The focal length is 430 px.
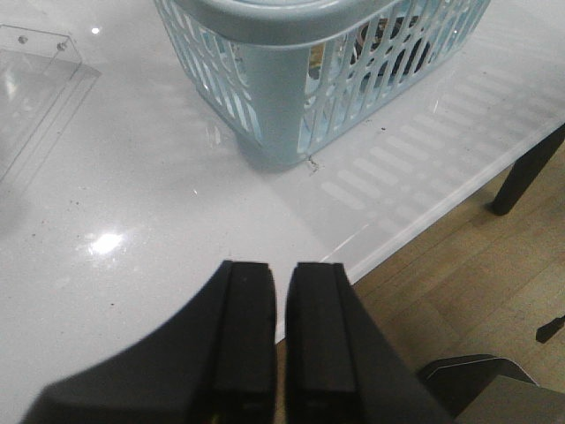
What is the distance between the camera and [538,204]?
1235 millimetres

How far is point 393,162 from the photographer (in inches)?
15.02

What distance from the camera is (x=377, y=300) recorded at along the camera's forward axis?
1112 millimetres

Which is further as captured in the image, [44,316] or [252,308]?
[44,316]

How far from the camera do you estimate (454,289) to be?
3.674 feet

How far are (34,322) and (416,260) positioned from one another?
100.4 cm

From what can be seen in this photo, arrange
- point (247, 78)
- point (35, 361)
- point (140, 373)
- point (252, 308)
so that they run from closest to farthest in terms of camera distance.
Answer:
point (140, 373) → point (252, 308) → point (247, 78) → point (35, 361)

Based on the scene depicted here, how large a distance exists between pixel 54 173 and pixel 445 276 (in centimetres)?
100.7

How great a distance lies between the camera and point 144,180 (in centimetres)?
37.9

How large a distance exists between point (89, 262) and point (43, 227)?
55mm

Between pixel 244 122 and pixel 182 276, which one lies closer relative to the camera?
pixel 182 276

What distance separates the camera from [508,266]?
3.761 ft

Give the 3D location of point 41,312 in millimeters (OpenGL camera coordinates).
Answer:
(-180, -89, -324)

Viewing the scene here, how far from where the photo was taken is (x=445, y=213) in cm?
35.6

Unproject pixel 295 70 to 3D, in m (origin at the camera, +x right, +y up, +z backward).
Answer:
(0.007, 0.074, -0.262)

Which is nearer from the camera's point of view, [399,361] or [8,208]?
[399,361]

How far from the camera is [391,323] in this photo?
108.1 centimetres

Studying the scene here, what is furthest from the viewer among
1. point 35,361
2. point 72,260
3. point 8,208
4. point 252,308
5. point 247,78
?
point 8,208

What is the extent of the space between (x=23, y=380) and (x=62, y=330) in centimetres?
3.8

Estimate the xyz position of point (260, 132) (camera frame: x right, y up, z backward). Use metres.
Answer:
(-0.018, 0.047, -0.340)

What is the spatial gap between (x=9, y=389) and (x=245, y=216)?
0.203 metres

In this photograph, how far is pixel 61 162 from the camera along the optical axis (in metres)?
0.392

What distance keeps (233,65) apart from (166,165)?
0.453ft
